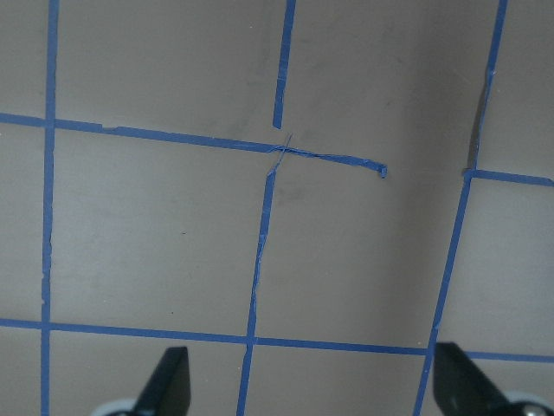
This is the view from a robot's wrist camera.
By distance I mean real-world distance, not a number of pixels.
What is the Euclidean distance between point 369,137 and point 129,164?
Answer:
Approximately 273mm.
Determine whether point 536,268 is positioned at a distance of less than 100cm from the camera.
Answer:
yes
